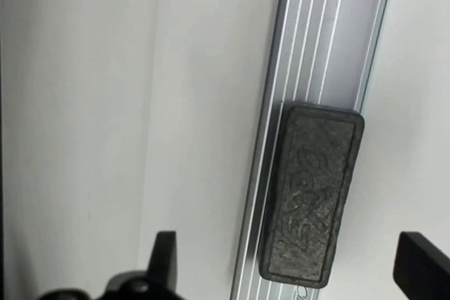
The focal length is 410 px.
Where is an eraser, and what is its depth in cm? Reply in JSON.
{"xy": [313, 194], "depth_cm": 28.4}
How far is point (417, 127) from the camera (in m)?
0.282
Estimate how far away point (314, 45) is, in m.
0.291
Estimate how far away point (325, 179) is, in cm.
28.1
